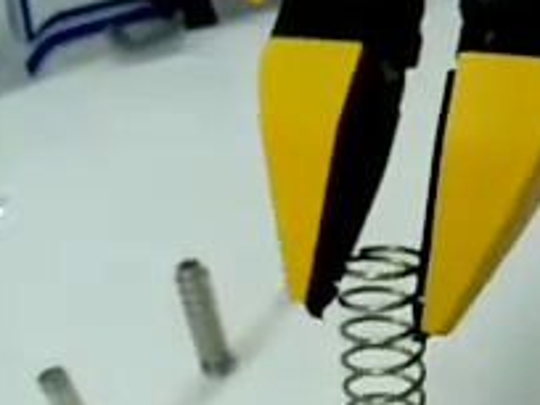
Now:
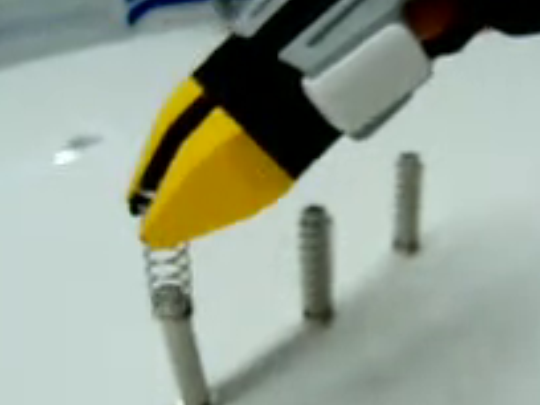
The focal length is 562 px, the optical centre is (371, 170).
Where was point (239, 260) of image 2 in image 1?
[136, 322]
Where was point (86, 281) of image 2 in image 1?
out of view
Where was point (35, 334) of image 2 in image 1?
out of view
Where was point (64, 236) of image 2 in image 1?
out of view
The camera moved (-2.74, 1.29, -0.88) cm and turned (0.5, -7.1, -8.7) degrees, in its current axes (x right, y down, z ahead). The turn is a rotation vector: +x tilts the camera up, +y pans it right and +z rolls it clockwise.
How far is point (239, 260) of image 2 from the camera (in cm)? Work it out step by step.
Same point in image 1: (136, 322)
Lens distortion: too large to triangulate
Depth by eye ≈ 31.1 cm
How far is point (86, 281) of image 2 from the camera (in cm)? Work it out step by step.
Same point in image 1: out of view, so can't triangulate
Depth by eye ≈ 28.1 cm
